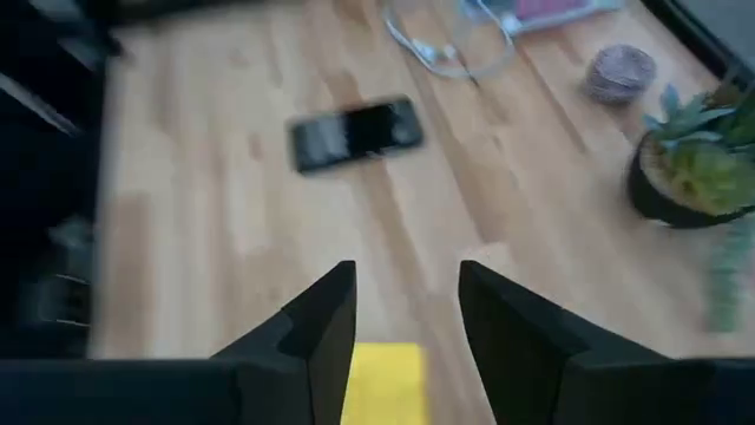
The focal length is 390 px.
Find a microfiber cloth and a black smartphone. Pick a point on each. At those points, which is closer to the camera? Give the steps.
Microfiber cloth: at (386, 399), depth ≈ 29.9 cm
Black smartphone: at (342, 136), depth ≈ 46.0 cm
Depths: 29.9 < 46.0
Answer: microfiber cloth
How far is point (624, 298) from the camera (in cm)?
34.7
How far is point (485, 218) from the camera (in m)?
0.396
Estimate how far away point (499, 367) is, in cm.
8.0
